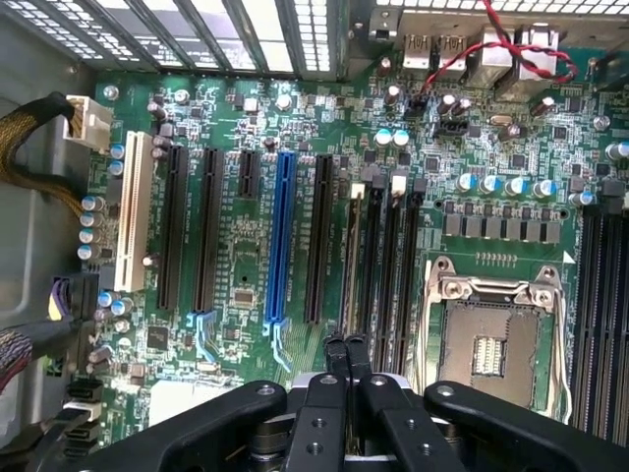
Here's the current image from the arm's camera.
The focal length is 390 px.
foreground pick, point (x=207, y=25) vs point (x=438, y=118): point (x=207, y=25)
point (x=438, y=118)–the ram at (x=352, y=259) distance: 3 inches
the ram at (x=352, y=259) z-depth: 8 inches
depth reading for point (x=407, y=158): 8 inches
